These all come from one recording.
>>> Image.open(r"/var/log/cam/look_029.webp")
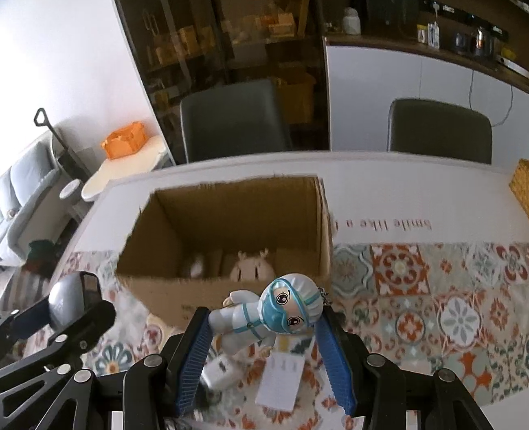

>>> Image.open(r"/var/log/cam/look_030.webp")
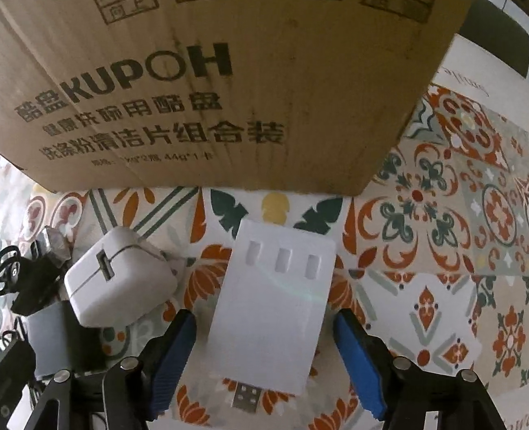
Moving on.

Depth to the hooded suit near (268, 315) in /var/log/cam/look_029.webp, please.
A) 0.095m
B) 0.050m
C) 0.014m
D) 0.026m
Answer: A
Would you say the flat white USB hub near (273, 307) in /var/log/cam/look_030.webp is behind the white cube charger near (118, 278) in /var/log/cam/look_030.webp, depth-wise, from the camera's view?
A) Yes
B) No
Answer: A
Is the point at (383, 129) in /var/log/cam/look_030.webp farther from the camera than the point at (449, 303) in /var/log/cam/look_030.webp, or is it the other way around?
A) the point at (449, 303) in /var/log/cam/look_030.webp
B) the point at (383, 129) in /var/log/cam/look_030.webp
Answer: A
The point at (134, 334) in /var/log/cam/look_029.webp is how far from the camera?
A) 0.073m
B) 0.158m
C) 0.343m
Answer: C
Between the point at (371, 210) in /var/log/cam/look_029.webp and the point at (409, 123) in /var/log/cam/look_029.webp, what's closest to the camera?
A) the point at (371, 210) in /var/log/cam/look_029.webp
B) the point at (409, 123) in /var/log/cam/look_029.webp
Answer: A
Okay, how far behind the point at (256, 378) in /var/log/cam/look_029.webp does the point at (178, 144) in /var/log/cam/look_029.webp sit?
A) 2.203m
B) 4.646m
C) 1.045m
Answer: C
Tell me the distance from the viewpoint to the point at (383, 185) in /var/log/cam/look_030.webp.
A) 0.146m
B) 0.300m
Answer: A
